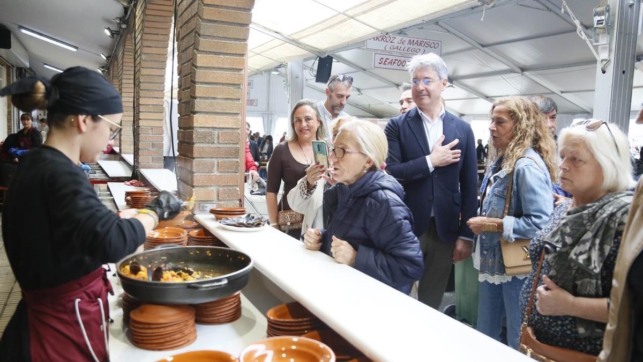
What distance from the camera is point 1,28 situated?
11461mm

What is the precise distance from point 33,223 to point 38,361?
0.38 metres

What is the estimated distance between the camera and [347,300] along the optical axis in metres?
1.45

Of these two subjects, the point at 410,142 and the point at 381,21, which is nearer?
the point at 410,142

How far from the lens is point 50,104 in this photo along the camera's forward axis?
1199 mm

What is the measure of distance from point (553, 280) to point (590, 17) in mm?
8247

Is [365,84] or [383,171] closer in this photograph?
[383,171]

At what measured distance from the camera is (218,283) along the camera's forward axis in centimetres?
148

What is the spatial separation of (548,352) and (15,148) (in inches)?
348

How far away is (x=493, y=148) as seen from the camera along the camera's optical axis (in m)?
2.73

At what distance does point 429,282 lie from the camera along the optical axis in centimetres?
267

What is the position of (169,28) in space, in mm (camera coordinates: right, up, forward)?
(-1849, 1846, 5629)

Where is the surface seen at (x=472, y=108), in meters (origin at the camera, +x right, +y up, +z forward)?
(5.91, 2.83, 18.17)

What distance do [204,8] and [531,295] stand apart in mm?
2535

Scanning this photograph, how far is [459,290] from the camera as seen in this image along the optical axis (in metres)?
3.87

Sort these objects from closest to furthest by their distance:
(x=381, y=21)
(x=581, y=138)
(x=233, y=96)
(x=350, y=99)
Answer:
(x=581, y=138)
(x=233, y=96)
(x=381, y=21)
(x=350, y=99)

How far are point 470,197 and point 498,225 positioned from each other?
299 mm

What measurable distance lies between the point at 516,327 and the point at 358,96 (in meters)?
19.4

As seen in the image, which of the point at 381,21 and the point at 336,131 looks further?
the point at 381,21

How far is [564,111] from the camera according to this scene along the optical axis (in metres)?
14.2

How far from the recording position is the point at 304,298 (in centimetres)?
147

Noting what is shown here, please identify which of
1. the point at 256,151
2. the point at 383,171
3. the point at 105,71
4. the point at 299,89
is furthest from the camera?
the point at 105,71

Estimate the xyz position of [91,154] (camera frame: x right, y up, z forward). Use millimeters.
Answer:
(-657, 76, 1324)
